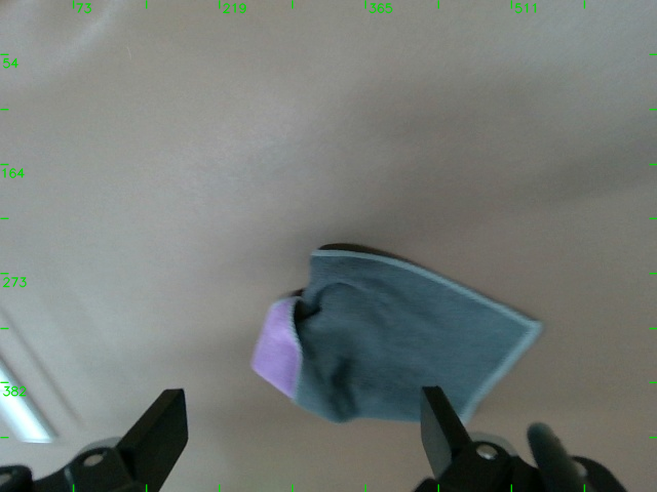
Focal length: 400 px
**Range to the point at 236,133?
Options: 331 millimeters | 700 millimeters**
331 millimeters

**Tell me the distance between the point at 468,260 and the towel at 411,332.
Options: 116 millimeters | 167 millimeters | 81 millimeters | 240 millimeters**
81 millimeters

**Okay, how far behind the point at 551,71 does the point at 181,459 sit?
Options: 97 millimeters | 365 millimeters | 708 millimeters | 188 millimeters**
365 millimeters

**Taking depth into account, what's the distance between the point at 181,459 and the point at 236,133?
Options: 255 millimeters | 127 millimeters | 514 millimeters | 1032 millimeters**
514 millimeters

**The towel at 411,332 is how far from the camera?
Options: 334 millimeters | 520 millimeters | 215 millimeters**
334 millimeters

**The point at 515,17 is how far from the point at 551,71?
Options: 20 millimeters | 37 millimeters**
37 millimeters

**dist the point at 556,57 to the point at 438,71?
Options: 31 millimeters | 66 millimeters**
66 millimeters

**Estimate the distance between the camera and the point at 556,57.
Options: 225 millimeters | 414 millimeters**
225 millimeters

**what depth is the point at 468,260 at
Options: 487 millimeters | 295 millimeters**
295 millimeters

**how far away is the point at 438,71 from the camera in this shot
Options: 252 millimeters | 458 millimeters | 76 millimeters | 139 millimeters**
252 millimeters

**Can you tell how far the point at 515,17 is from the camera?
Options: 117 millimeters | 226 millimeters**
226 millimeters

